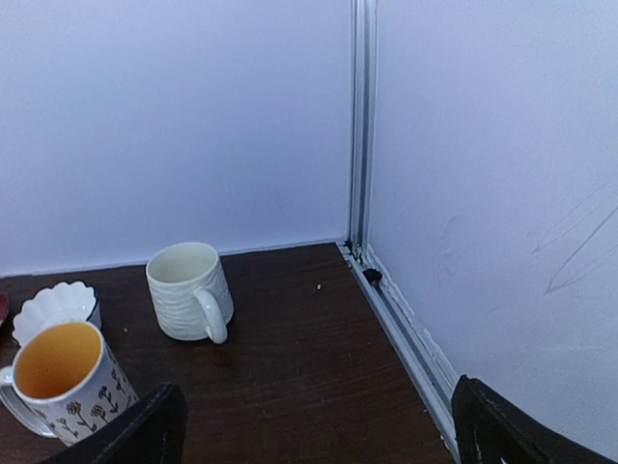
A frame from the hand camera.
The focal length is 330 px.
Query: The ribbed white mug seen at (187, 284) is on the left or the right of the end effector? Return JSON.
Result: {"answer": "left"}
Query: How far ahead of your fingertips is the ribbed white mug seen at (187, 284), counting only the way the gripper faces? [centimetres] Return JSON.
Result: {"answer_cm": 21.5}
